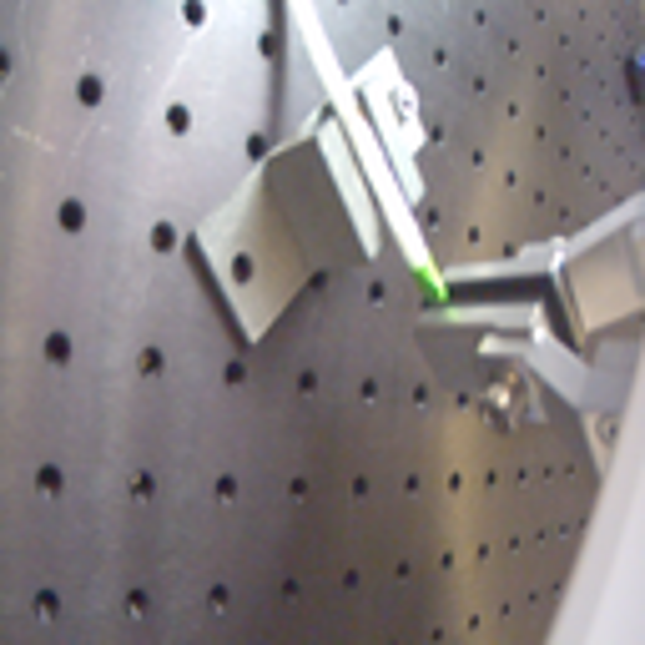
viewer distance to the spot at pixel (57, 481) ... 13 cm
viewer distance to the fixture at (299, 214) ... 15 cm
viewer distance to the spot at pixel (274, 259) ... 15 cm
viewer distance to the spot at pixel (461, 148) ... 20 cm
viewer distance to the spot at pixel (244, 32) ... 15 cm
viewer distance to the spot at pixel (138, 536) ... 13 cm
